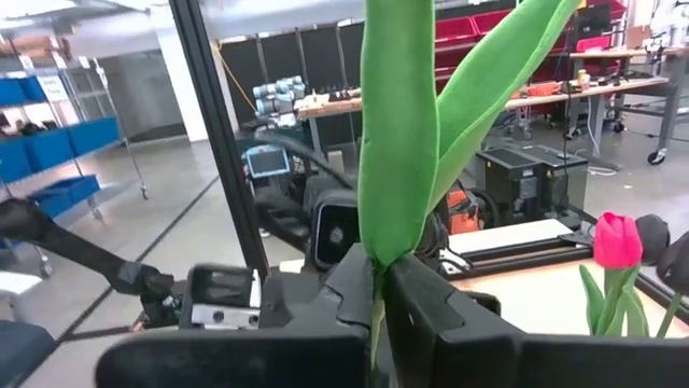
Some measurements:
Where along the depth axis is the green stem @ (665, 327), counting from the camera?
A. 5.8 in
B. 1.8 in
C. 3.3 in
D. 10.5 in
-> D. 10.5 in
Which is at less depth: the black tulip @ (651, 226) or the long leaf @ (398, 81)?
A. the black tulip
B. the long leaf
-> B. the long leaf
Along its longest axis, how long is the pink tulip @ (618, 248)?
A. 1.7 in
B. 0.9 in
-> A. 1.7 in
